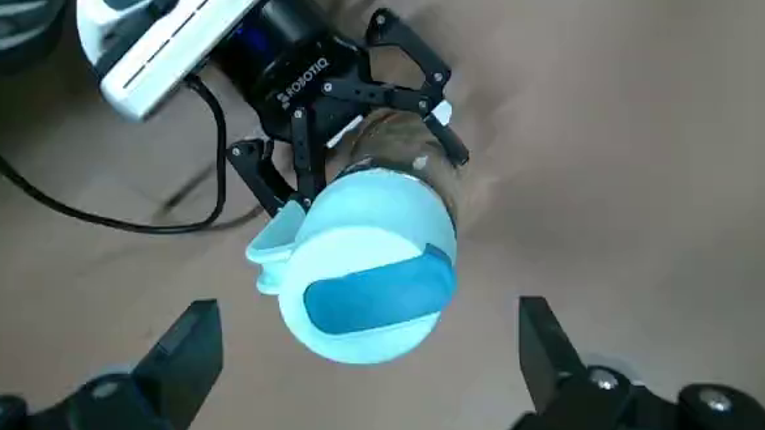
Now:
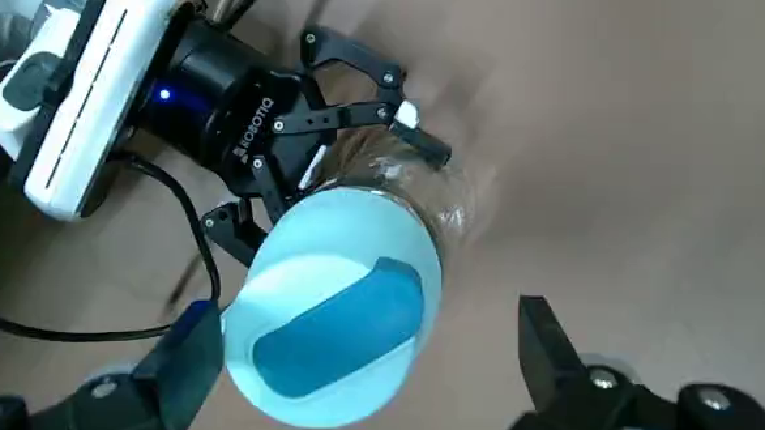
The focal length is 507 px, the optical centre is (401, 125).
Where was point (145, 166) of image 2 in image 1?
[201, 89]
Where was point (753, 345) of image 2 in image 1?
[659, 384]
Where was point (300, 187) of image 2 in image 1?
[328, 146]
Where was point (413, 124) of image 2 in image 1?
[445, 122]
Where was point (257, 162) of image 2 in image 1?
[298, 113]
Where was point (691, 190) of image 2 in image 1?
[653, 244]
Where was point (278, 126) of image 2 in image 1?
[327, 87]
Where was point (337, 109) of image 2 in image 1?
[384, 88]
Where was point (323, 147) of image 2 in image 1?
[359, 117]
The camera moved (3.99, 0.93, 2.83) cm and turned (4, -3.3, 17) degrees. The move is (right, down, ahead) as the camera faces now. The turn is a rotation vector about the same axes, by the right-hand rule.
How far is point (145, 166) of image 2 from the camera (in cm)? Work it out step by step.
Same point in image 1: (201, 89)
Lens distortion: small
Without the rotation = (201, 89) rotated by (-4, 3.3, -17) degrees = (237, 179)
Parallax in x = 237 - 145 = 92 px
Pixels from centre = 237 - 401 = -164 px
Depth = (focal length * move right - pixels from centre * move ahead) / parallax = (507 * 3.99 - (-164) * 2.83) / 92 = (2022.93 - (-464.12)) / 92 = 2487.05 / 92 = 27.0 cm
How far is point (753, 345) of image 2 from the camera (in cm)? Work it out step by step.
Same point in image 1: (659, 384)
Lens distortion: small
Without the rotation = (659, 384) rotated by (-4, 3.3, -17) degrees = (782, 341)
Parallax in x = 782 - 753 = 29 px
Pixels from centre = 782 - 401 = 381 px
Depth = (focal length * move right - pixels from centre * move ahead) / parallax = (507 * 3.99 - 381 * 2.83) / 29 = (2022.93 - 1078.23) / 29 = 944.7 / 29 = 32.6 cm
